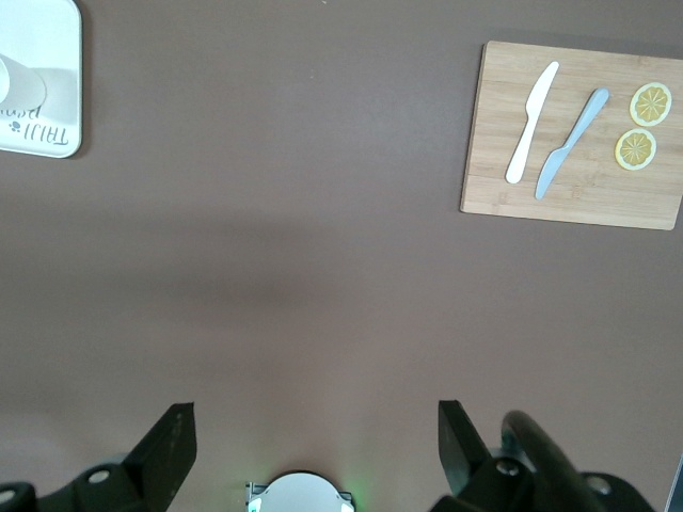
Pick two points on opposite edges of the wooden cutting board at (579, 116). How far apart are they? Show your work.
Actual size: about 24.2 cm
Endpoints: (569, 221), (586, 51)
Size in the image = sqrt((586 - 569)^2 + (221 - 51)^2) = 171 px
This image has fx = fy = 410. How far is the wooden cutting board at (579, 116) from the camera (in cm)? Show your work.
Depth = focal length * actual size / size in the image = 410 * 24.2 / 171 = 58.0 cm
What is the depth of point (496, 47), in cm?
57.6
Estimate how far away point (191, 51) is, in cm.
57.6
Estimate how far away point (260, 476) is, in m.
0.728
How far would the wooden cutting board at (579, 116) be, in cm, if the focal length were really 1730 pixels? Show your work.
Depth = focal length * actual size / size in the image = 1730 * 24.2 / 171 = 244.8 cm
